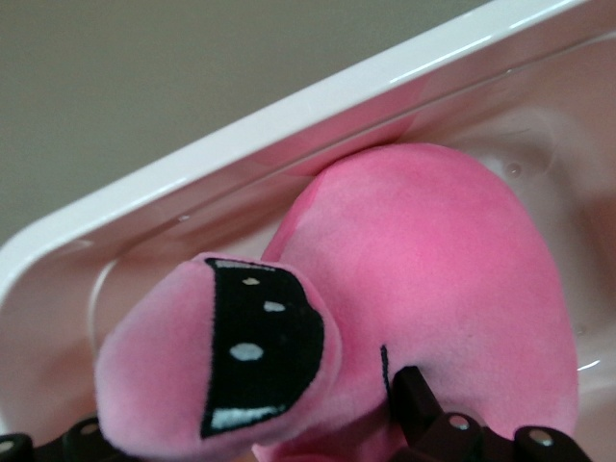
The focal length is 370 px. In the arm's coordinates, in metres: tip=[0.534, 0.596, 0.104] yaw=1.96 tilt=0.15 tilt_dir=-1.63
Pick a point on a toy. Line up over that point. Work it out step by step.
Toy: at (407, 260)
Going straight down, the gripper lands at: (312, 309)
Error right in the picture ≈ 0.051 m
Error up in the picture ≈ 0.049 m
Picture right, in the arm's axes = (cos(yaw), sin(yaw)) = (cos(1.96), sin(1.96)) = (-0.379, 0.925)
Picture up, in the arm's axes = (-sin(yaw), cos(yaw)) = (-0.925, -0.379)
Move = error right × picture right + error up × picture up = 0.051 × (-0.379, 0.925) + 0.049 × (-0.925, -0.379) = (-0.065, 0.029) m
New position = tip + move = (0.534, 0.596) + (-0.065, 0.029) = (0.469, 0.625) m
Distance to move = √((-0.065)² + 0.029²) = 0.071 m
Lined up to begin with (within 0.02 m)? 0.071 ≥ 0.02, so no
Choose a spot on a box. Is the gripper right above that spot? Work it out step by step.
Box: at (529, 110)
Going straight down, the gripper lands at: (312, 309)
Error right in the picture ≈ 0.143 m
Error up in the picture ≈ 0.132 m
Picture right, in the arm's axes = (cos(yaw), sin(yaw)) = (cos(1.96), sin(1.96)) = (-0.379, 0.925)
Picture up, in the arm's axes = (-sin(yaw), cos(yaw)) = (-0.925, -0.379)
Move = error right × picture right + error up × picture up = 0.143 × (-0.379, 0.925) + 0.132 × (-0.925, -0.379) = (-0.176, 0.082) m
New position = tip + move = (0.534, 0.596) + (-0.176, 0.082) = (0.358, 0.678) m
Distance to move = √((-0.176)² + 0.082²) = 0.194 m
Lined up (within 0.02 m)? 0.194 ≥ 0.02, so no
